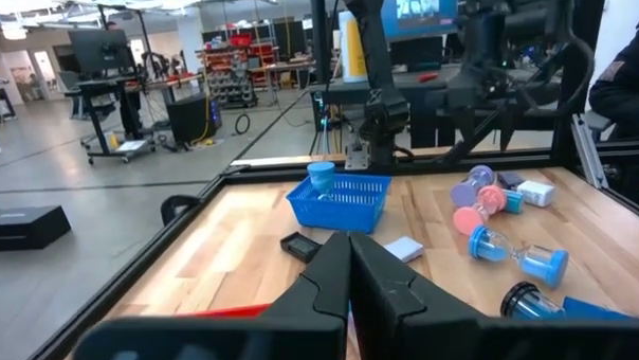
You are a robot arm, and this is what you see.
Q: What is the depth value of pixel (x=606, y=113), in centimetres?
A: Around 114.4cm
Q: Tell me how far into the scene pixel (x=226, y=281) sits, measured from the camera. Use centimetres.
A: Around 46.2cm
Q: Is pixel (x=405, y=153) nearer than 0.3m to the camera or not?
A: No
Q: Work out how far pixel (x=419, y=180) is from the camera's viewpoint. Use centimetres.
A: Around 70.1cm
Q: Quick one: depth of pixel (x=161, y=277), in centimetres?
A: Around 48.2cm
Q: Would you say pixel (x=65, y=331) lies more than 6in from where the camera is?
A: Yes
